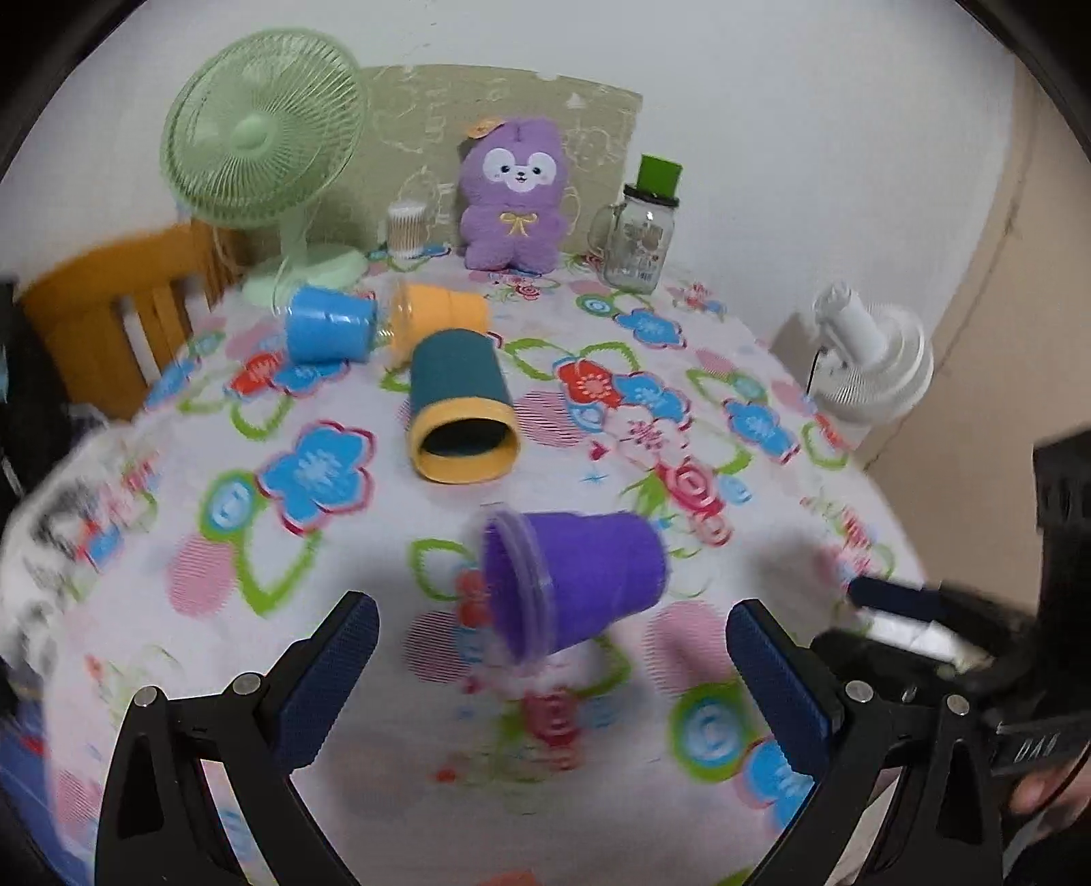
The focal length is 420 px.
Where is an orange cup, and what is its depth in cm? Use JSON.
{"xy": [440, 319], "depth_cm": 30.1}
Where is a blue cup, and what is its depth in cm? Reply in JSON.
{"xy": [331, 332], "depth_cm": 29.3}
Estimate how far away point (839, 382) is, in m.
0.666
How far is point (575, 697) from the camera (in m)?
0.186
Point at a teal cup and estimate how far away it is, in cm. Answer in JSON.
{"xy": [461, 409], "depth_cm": 22.6}
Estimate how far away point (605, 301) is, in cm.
47.9
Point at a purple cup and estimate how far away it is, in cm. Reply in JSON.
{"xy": [573, 587], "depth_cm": 15.5}
